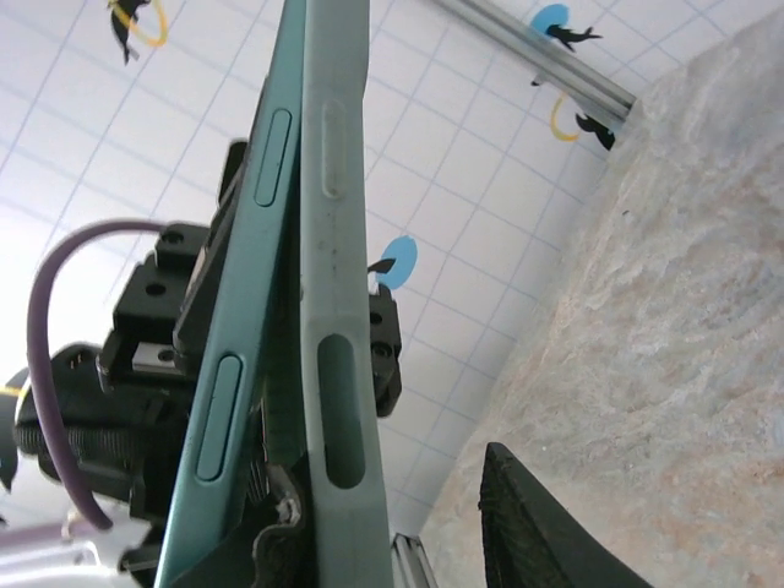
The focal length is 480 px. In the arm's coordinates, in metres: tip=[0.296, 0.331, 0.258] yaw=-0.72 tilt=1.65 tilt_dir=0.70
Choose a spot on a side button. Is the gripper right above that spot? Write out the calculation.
Side button: at (229, 368)
Going straight down, the gripper lands: right of the image
Error right in the image ≈ 0.010 m (measured in the arm's xy plane; from this camera angle, the point appears left of the landing spot)
Error up in the image ≈ -0.011 m
Image right, in the arm's axes = (cos(yaw), sin(yaw)) = (cos(-0.72), sin(-0.72)) = (0.752, -0.659)
Image up, in the arm's axes = (-sin(yaw), cos(yaw)) = (0.659, 0.752)
Move = error right * image right + error up * image up = 0.010 * (0.752, -0.659) + (-0.011) * (0.659, 0.752) = (0.000, -0.015) m
New position = tip + move = (0.296, 0.331) + (0.000, -0.015) = (0.296, 0.316) m
Distance to move = sqrt(0.000^2 + (-0.015)^2) = 0.015 m
Lined up (within 0.02 m)? 0.015 < 0.02, so yes
